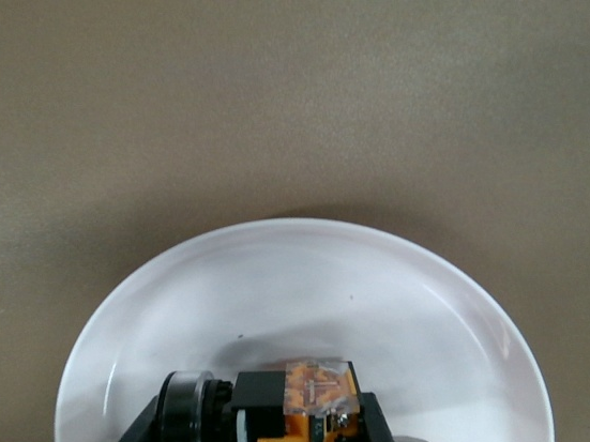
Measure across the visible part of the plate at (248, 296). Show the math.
Actual size: about 15.8 cm
Edges: (80, 337), (533, 360)
Size in pixels = sqrt((533 - 80)^2 + (360 - 337)^2) = 454 px
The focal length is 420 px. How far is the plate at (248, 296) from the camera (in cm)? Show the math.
Distance from the camera = focal length * actual size / size in pixels = 420 * 15.8 / 454 = 14.6 cm
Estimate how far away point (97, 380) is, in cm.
15.7
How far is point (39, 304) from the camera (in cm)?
16.5
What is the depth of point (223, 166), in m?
0.15
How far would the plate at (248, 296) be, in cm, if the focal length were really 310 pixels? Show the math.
Distance from the camera = focal length * actual size / size in pixels = 310 * 15.8 / 454 = 10.8 cm
